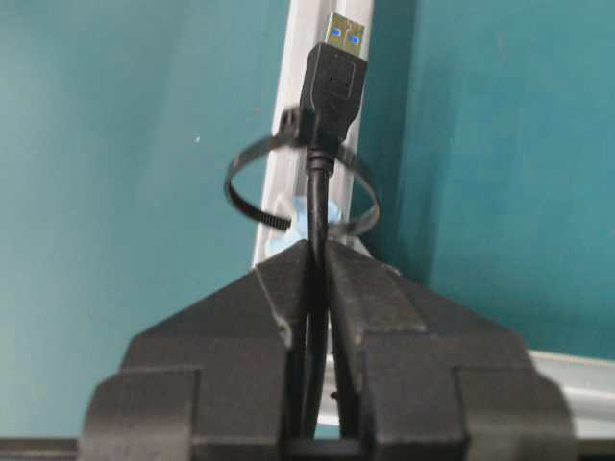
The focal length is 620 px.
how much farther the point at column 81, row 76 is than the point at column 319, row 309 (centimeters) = 11.3
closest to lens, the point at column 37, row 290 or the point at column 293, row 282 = point at column 293, row 282
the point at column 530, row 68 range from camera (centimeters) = 25.8
